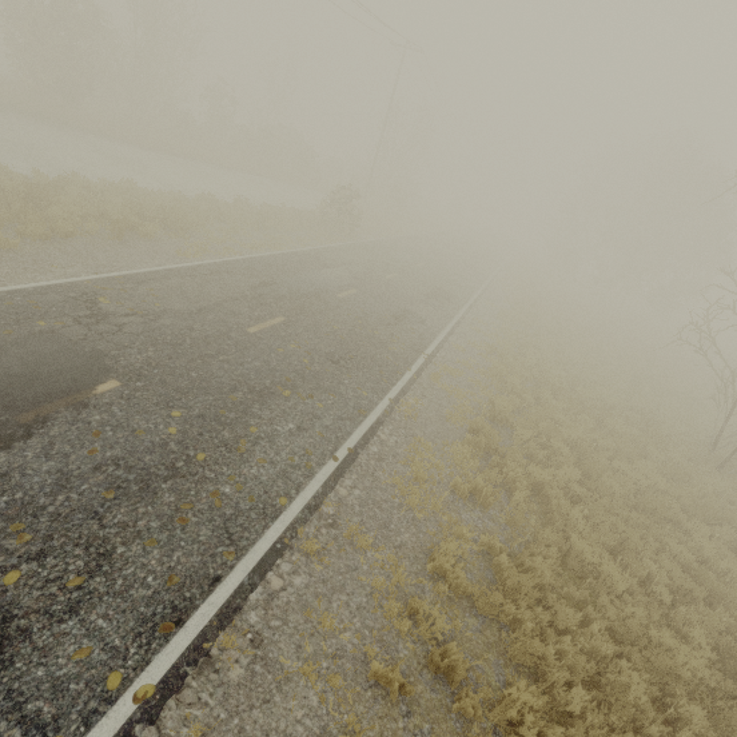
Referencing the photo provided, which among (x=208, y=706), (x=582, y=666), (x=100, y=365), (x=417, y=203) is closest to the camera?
(x=208, y=706)

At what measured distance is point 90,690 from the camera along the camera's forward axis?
3.66 meters

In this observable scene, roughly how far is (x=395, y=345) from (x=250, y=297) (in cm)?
439

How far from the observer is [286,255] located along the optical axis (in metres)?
17.1

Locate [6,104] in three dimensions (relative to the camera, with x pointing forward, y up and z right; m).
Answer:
(24.29, 14.02, -19.32)

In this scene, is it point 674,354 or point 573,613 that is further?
point 674,354

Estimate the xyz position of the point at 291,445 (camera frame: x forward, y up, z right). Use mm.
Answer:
(7356, -1336, -1314)

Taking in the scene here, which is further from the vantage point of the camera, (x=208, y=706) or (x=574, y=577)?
(x=574, y=577)

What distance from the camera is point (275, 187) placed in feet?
110

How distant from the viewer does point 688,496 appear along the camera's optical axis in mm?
11195

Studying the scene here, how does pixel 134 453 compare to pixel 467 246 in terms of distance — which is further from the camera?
pixel 467 246

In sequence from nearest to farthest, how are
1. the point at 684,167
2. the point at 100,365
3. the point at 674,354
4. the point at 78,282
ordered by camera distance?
the point at 100,365
the point at 78,282
the point at 674,354
the point at 684,167

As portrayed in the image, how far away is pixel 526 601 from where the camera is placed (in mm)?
5970

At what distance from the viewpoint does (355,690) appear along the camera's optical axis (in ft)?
14.6

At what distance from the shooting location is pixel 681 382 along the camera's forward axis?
71.9ft

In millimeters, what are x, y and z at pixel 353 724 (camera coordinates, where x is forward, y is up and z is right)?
(4084, -3554, -150)

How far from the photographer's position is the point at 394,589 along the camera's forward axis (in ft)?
18.9

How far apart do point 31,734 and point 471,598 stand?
16.5ft

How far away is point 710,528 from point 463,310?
12.3 m
